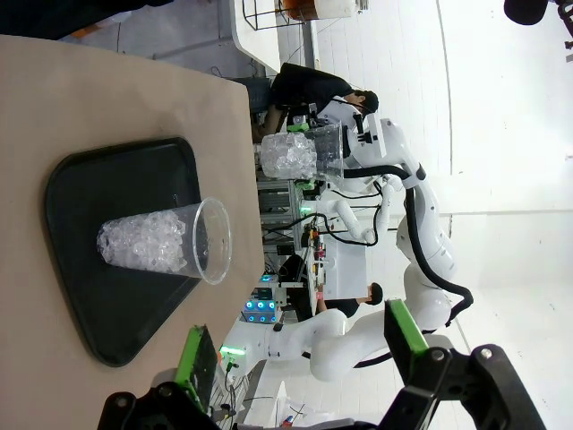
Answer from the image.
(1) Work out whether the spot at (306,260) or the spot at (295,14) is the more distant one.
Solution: the spot at (306,260)
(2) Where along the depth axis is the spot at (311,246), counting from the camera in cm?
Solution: about 285 cm
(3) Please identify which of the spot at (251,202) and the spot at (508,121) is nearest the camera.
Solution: the spot at (251,202)
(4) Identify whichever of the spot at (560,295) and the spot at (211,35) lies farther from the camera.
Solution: the spot at (560,295)
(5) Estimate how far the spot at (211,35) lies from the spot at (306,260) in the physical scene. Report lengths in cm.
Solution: about 215 cm
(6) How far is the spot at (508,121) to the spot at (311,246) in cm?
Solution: about 262 cm
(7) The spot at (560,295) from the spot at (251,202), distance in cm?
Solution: about 413 cm
